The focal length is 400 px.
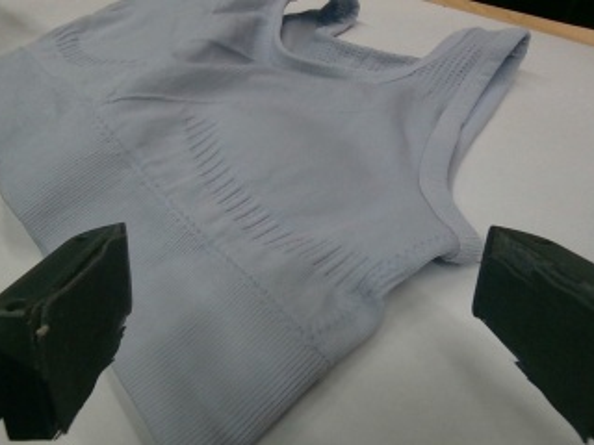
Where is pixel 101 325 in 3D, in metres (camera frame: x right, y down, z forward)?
(-0.037, 0.019, 0.072)

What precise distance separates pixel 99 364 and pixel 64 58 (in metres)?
0.265

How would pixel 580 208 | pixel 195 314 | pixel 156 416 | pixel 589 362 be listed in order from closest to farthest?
pixel 589 362 < pixel 156 416 < pixel 195 314 < pixel 580 208

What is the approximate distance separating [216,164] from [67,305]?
0.149 metres

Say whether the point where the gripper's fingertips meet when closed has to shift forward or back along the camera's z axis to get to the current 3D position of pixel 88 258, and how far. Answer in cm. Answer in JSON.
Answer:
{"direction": "back", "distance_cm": 4.2}

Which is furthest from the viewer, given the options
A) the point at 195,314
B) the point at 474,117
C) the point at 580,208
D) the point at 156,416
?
the point at 474,117

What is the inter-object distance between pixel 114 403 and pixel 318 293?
0.265 ft

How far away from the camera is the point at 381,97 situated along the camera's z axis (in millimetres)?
255

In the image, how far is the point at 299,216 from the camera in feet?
0.604

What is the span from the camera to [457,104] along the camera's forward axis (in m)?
0.260

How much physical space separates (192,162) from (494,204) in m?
0.154

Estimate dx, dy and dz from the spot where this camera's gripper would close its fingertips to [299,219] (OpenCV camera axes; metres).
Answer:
(0.002, -0.008, 0.070)

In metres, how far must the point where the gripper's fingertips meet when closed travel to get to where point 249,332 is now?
0.048

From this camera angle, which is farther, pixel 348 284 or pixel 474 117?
pixel 474 117

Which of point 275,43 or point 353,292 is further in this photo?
point 275,43

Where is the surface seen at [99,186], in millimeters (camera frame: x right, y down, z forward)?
(-98, -18, 193)

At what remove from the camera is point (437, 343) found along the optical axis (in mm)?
154

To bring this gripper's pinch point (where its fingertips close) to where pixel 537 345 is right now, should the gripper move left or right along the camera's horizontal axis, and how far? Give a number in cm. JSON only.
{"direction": "right", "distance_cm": 4.6}

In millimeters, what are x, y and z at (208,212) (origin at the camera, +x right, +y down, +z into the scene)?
(-41, -5, 183)

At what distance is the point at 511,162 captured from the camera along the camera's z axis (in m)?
0.235

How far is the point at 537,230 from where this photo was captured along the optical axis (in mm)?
197

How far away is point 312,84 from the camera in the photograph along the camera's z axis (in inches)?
10.40

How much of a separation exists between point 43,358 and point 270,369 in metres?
0.087

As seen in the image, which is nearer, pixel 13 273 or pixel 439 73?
pixel 13 273

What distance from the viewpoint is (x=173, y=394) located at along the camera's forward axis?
0.131 metres

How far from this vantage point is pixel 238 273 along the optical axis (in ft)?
0.522

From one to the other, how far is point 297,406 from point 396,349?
43mm
